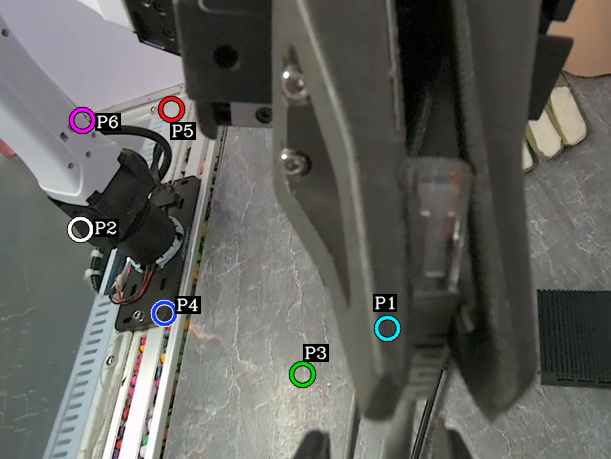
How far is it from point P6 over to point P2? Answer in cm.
11.7 cm
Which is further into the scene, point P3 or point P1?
Point P3
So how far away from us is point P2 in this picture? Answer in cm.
52.1 cm
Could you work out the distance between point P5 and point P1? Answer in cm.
78.4 cm
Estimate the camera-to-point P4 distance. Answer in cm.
56.3 cm
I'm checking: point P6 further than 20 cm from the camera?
Yes
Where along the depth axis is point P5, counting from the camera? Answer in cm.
79.1 cm
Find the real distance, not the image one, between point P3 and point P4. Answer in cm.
18.9 cm
